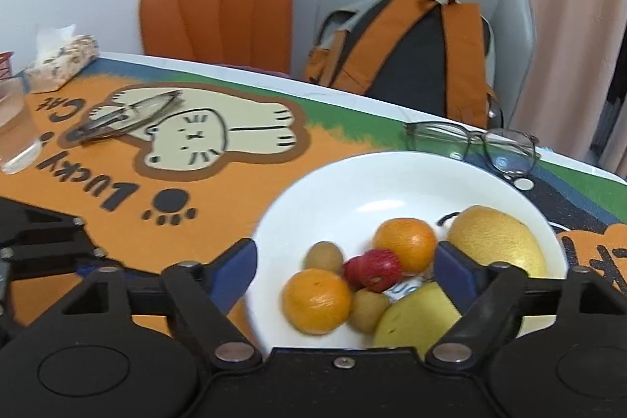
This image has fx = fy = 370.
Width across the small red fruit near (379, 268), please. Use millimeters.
about 25 millimeters

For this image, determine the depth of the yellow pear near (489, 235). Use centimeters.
about 19.5 centimeters

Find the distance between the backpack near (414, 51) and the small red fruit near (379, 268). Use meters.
about 0.493 meters

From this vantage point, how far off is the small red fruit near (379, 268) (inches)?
about 7.9 inches

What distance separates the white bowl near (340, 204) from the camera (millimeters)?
about 271 millimeters

